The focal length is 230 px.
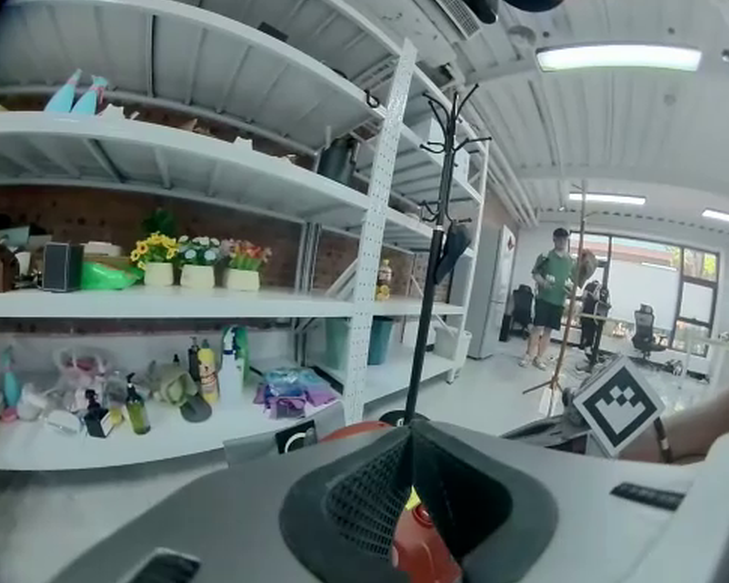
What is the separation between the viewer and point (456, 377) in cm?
172.3

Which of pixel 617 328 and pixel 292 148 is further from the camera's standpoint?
pixel 617 328

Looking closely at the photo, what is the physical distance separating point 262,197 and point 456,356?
160.9 cm

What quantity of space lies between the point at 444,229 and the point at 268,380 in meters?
0.98

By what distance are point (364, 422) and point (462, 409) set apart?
44.37 inches

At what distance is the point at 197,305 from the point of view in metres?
0.58

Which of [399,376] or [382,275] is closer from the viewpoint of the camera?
[382,275]

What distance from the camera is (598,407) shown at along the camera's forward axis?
11.3 cm

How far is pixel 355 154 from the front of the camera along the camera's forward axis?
87.3 centimetres

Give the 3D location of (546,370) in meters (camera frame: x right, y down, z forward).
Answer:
(2.101, 0.897, 2.017)

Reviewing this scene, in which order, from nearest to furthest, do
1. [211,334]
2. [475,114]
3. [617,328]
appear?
[211,334]
[475,114]
[617,328]

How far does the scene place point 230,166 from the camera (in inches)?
26.78

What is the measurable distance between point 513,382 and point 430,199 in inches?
70.68

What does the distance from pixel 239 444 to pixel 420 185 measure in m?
1.74

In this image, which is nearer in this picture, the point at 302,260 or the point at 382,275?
the point at 382,275

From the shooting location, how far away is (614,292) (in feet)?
10.11

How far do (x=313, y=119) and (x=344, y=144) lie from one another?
335mm

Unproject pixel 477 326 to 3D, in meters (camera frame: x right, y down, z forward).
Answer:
(1.216, 0.372, 2.239)

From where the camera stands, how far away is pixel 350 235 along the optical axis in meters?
1.59

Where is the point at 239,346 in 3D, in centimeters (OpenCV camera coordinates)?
(-57.2, 23.4, 98.1)

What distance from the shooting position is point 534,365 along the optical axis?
7.130ft

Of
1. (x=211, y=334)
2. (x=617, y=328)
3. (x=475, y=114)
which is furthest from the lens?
(x=617, y=328)

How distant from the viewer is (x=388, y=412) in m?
1.14
